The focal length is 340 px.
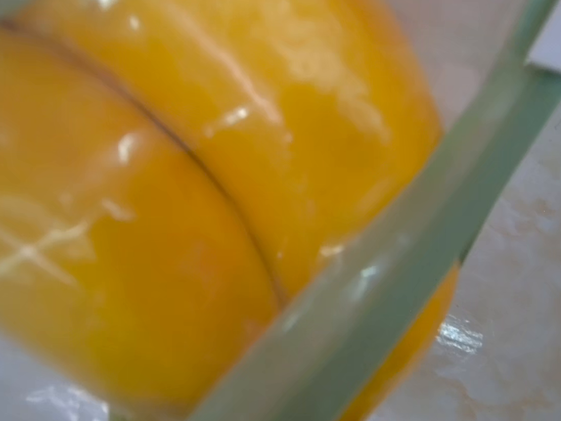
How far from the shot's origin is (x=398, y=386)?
0.497 ft

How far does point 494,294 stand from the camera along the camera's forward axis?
0.157 meters

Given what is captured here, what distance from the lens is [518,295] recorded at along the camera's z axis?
15.6 cm

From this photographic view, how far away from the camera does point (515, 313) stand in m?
0.155

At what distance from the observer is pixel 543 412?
0.489 feet

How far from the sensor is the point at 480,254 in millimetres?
159

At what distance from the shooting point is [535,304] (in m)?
0.156

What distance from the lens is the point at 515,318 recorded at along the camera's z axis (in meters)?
0.155
